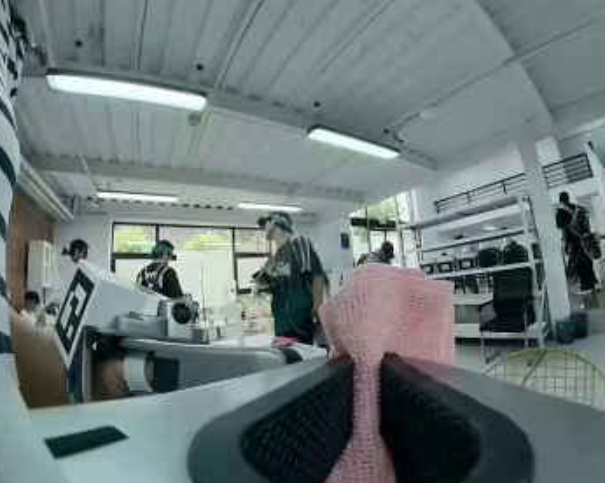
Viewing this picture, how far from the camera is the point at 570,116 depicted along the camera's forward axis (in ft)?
6.17

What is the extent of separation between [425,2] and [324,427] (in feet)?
7.20

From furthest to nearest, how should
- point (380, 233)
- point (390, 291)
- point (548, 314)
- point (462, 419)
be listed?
point (380, 233) > point (548, 314) > point (390, 291) > point (462, 419)

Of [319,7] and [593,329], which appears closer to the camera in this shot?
[319,7]

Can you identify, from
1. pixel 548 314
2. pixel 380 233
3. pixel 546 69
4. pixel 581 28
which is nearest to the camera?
pixel 581 28

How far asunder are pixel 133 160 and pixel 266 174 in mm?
1880

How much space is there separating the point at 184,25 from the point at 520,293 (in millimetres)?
3836

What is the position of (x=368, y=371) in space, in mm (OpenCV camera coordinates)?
(25, 54, 101)

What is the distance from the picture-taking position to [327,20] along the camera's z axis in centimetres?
152.2

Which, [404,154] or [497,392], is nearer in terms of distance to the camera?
[497,392]

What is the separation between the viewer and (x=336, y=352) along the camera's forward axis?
111 millimetres

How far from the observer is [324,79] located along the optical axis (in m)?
2.13

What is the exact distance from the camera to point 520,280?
7.308 ft

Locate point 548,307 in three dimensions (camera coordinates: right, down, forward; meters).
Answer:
(2.900, 0.861, 2.288)

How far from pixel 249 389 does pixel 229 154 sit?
366.3cm

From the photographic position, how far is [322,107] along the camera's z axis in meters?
2.52

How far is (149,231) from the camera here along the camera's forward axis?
16.470 ft

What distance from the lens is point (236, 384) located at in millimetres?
84

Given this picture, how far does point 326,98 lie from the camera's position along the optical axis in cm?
239.1

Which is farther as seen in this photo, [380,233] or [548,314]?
[380,233]

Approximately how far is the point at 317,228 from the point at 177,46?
13.411ft

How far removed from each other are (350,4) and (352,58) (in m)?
0.52

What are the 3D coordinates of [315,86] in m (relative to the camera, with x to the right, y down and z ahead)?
(0.070, -1.420, 2.233)
